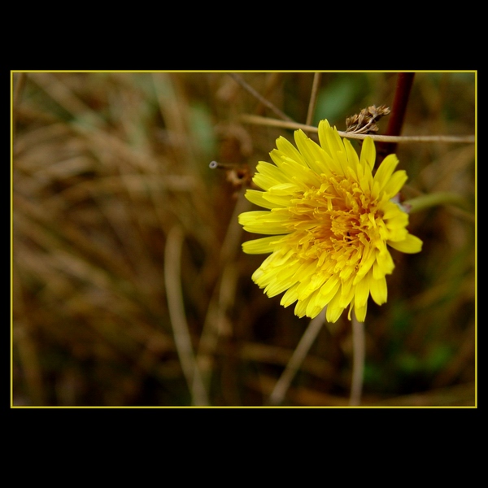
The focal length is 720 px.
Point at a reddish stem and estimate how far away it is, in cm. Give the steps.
Position in the image: (397, 113)
Opposite edges: (381, 159), (408, 73)
Size in the image = √((408 − 381)² + (159 − 73)²) = 90 px
True size ≈ 1.5 cm
Depth = focal length × true size / size in the image = 720 × 1.5 / 90 = 12.0 cm
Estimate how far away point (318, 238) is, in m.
0.12
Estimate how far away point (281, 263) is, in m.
0.12
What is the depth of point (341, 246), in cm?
11.5
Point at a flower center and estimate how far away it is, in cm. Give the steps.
Position in the image: (334, 220)
Opposite edges: (295, 241), (376, 202)
Size in the image = √((376 − 295)² + (241 − 202)²) = 90 px
True size ≈ 1.4 cm
Depth = focal length × true size / size in the image = 720 × 1.4 / 90 = 11.2 cm
